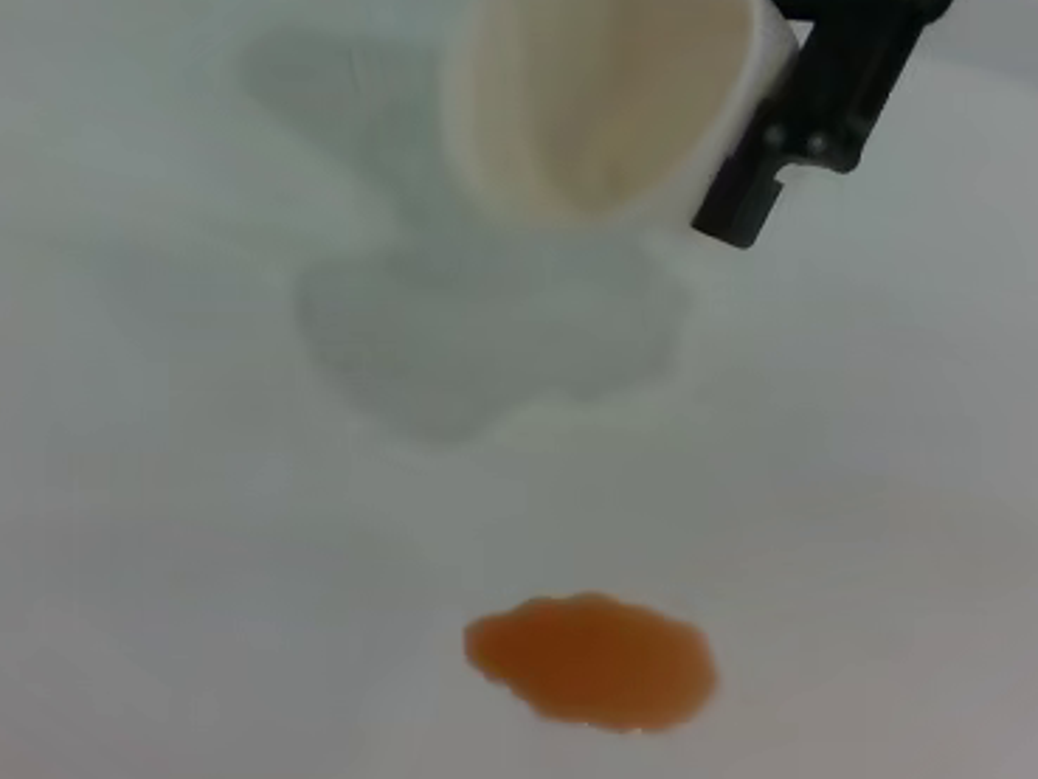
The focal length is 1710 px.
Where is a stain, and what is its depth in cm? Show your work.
Position in the image: (594, 662)
Opposite edges: (464, 637), (716, 682)
Size in the image = sqrt((716 - 464)^2 + (682 - 637)^2) = 256 px
Physical size: about 5.4 cm
Distance from the camera = focal length * physical size / size in the image = 1710 * 5.4 / 256 = 36.1 cm
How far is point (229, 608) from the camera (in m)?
0.365
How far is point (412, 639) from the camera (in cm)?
36.5
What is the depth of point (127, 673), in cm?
34.9
